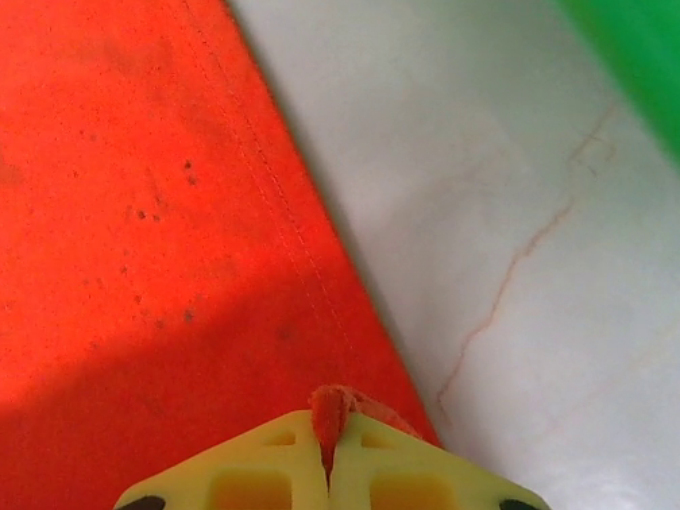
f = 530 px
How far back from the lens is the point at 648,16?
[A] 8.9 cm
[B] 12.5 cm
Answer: [B] 12.5 cm
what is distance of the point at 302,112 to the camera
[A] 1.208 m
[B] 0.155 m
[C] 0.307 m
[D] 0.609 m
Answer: [B] 0.155 m
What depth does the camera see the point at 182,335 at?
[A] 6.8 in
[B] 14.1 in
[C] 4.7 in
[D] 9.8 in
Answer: [A] 6.8 in
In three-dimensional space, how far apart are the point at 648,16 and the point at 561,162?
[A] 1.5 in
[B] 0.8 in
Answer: [A] 1.5 in
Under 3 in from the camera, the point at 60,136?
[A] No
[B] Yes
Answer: [A] No
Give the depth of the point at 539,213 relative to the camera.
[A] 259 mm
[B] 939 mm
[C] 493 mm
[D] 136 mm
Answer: [D] 136 mm
